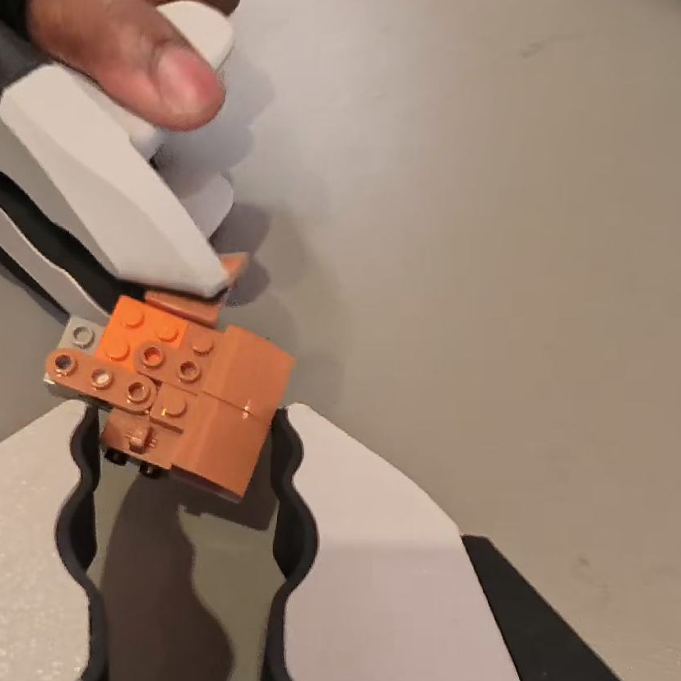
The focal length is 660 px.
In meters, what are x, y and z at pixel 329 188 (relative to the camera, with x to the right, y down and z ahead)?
(-0.007, -0.047, 0.231)

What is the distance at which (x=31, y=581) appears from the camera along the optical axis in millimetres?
74

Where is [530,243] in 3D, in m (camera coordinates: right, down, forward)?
(0.047, -0.024, 0.202)

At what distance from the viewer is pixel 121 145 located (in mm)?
132

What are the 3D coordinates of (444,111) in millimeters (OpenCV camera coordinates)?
(28, -70, 238)

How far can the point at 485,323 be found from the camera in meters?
0.190

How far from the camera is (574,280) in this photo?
0.633 feet

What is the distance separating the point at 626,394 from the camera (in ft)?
0.566

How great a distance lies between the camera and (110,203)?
5.12 inches

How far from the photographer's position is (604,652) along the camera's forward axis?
5.55 inches

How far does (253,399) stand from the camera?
5.29 inches

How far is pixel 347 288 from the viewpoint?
8.12 inches
